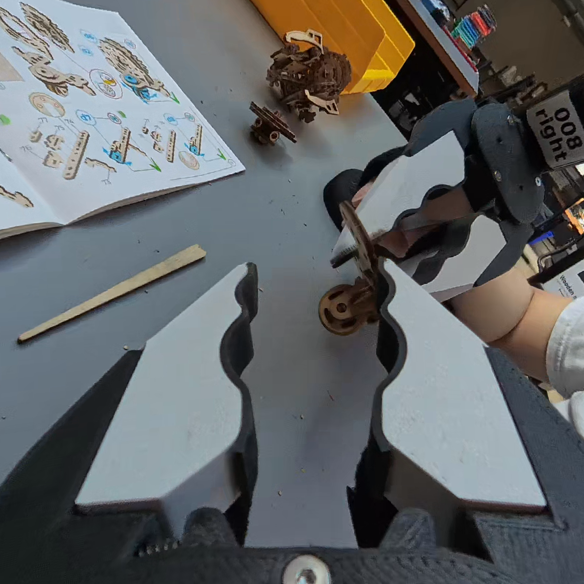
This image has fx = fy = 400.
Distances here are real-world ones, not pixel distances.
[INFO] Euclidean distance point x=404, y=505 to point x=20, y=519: 61 mm.
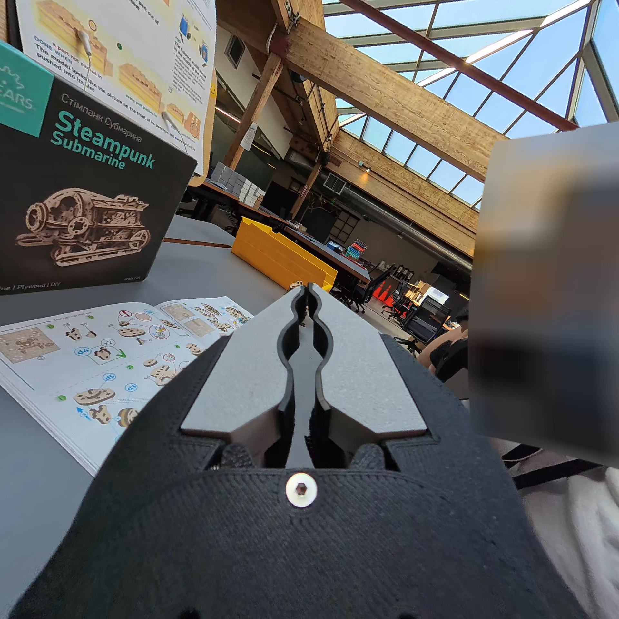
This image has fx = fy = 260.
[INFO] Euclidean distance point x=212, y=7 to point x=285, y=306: 647 mm.
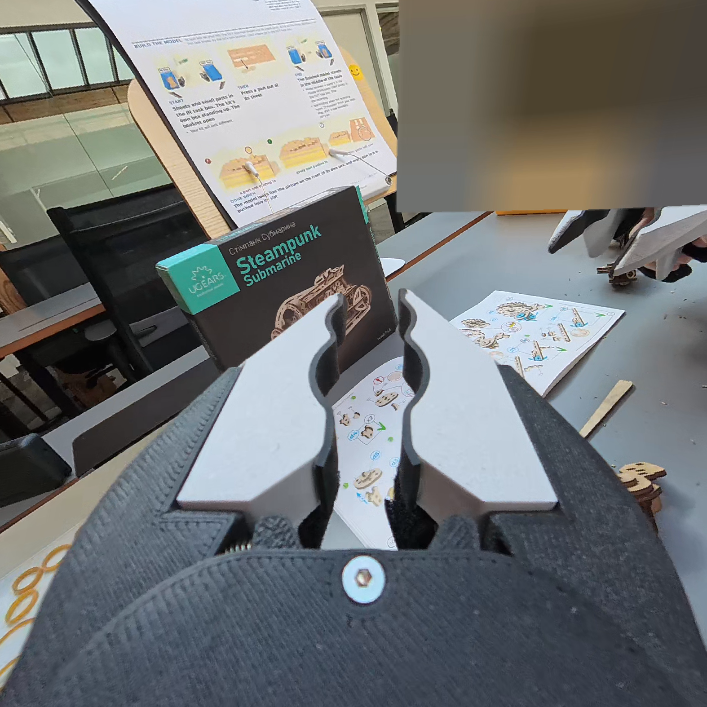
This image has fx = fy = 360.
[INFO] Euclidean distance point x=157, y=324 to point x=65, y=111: 3507 mm.
